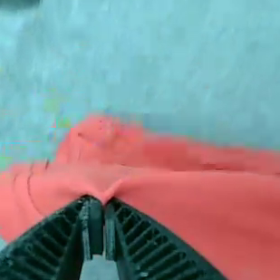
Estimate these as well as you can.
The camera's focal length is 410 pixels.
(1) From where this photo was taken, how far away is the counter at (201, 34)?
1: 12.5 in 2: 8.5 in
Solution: 1: 12.5 in
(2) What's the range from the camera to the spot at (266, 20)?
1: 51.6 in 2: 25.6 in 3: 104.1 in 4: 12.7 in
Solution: 4: 12.7 in
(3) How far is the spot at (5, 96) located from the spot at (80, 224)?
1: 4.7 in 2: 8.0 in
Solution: 2: 8.0 in
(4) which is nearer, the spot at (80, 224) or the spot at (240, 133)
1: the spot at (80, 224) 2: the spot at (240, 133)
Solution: 1: the spot at (80, 224)
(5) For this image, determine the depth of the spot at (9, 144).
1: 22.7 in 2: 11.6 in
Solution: 2: 11.6 in
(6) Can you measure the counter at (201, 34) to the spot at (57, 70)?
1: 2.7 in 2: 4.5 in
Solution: 2: 4.5 in
